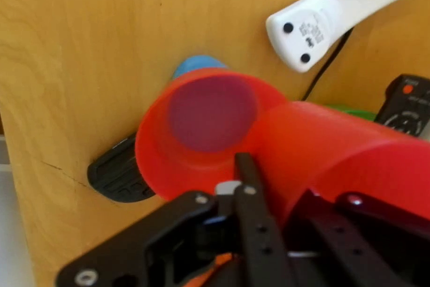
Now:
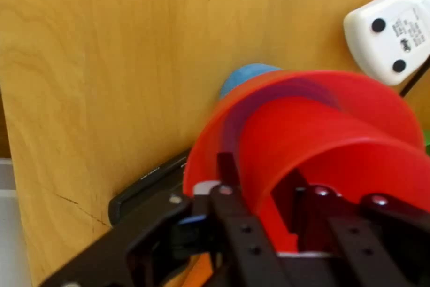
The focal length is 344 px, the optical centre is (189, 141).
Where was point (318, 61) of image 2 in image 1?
[249, 51]
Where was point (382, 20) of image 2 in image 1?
[291, 24]
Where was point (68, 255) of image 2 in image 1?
[55, 212]
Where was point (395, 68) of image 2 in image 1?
[302, 60]
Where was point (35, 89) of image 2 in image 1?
[22, 76]
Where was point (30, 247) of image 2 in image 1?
[23, 207]
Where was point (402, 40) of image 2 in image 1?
[307, 39]
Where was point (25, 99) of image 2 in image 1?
[13, 85]
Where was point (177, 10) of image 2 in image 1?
[135, 12]
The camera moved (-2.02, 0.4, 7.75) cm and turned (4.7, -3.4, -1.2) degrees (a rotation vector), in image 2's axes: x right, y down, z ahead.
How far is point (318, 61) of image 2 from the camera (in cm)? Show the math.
In image 1: (249, 51)
Lens distortion: small
Without the rotation = (249, 51) rotated by (-4.7, 3.4, 1.2) degrees = (271, 81)
Shift in x = 271 - 318 = -47 px
Pixels from centre = 271 - 189 = 82 px
Depth = (focal length * move right - pixels from centre * move ahead) / shift = (344 * (-2.02) - 82 * 7.75) / (-47) = (-694.88 - 635.5) / (-47) = -1330.38 / (-47) = 28.3 cm
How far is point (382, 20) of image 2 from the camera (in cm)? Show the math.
In image 1: (291, 24)
Lens distortion: small
Without the rotation = (291, 24) rotated by (-4.7, 3.4, 1.2) degrees = (313, 55)
Shift in x = 313 - 382 = -69 px
Pixels from centre = 313 - 189 = 124 px
Depth = (focal length * move right - pixels from centre * move ahead) / shift = (344 * (-2.02) - 124 * 7.75) / (-69) = (-694.88 - 961) / (-69) = -1655.88 / (-69) = 24.0 cm
